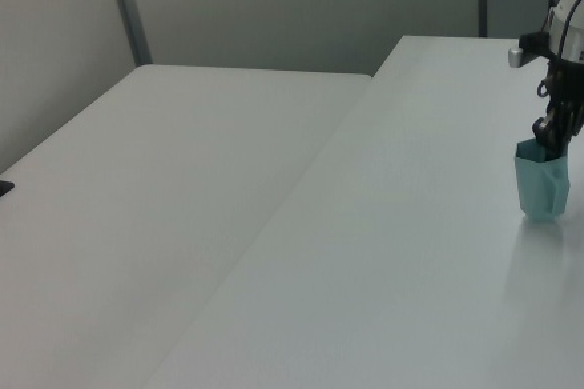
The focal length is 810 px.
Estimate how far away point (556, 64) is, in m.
1.115
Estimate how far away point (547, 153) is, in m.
1.223
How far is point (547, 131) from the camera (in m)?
1.150
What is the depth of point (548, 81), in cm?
114.2
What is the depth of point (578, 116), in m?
1.185
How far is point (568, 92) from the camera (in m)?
1.125
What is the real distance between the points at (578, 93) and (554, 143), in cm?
8.6
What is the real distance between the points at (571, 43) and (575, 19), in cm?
3.3
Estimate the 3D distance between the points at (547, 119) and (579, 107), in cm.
6.2
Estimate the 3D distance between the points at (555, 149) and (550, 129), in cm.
6.9
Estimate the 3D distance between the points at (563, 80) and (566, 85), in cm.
0.8
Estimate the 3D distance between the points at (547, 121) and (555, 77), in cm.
6.1
